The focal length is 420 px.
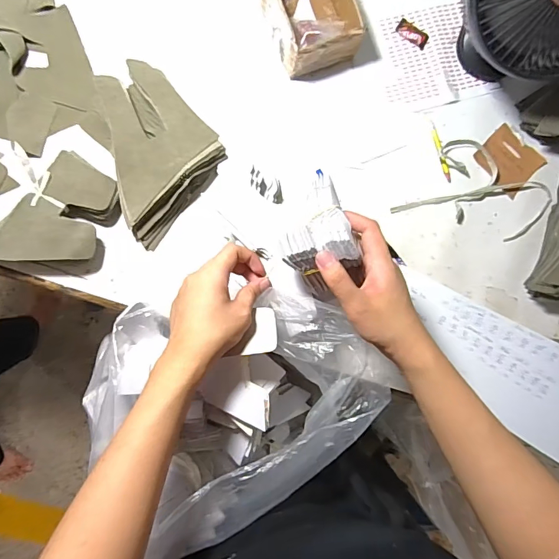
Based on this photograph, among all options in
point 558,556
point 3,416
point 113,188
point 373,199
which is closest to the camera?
point 558,556

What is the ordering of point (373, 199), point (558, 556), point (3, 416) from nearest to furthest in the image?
point (558, 556) < point (373, 199) < point (3, 416)

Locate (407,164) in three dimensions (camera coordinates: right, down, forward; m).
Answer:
(0.181, -0.162, 0.595)

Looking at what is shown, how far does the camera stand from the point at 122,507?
0.325m

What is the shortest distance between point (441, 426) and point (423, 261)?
0.835ft

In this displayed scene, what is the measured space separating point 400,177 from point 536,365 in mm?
314

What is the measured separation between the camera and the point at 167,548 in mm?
467

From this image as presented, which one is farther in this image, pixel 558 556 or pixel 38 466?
pixel 38 466

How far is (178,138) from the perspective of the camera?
52.4 centimetres

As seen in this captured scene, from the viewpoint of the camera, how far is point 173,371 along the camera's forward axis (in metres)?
0.389

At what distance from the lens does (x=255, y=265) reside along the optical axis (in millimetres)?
469

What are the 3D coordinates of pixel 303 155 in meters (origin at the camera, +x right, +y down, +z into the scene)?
(0.033, -0.173, 0.586)

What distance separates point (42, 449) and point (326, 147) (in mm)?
1324

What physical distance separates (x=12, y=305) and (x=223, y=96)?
1154 millimetres

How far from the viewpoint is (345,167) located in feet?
1.947

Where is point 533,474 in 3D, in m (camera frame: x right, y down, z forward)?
(0.213, 0.163, 0.351)

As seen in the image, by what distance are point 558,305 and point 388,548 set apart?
41.9 cm

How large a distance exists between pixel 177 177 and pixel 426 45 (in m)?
0.414

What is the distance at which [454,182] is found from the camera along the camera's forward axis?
1.936 feet

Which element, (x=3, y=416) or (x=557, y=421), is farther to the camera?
(x=3, y=416)

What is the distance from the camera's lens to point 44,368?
4.401 ft

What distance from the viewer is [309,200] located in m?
0.568
